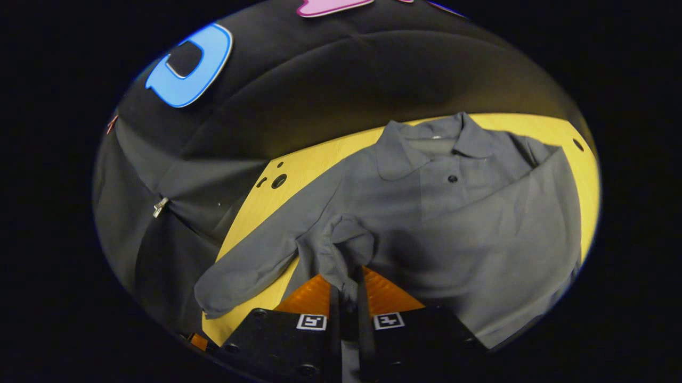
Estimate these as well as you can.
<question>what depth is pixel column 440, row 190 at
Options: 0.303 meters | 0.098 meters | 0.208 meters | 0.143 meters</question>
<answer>0.208 meters</answer>
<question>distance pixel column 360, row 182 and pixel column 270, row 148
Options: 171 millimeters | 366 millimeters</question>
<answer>366 millimeters</answer>
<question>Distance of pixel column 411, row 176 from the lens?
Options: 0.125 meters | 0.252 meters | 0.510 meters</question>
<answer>0.252 meters</answer>
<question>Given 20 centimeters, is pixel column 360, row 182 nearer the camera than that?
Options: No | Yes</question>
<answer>No</answer>
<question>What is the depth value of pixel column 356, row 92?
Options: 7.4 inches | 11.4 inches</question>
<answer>11.4 inches</answer>
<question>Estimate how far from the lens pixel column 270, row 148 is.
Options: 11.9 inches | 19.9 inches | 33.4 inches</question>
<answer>19.9 inches</answer>
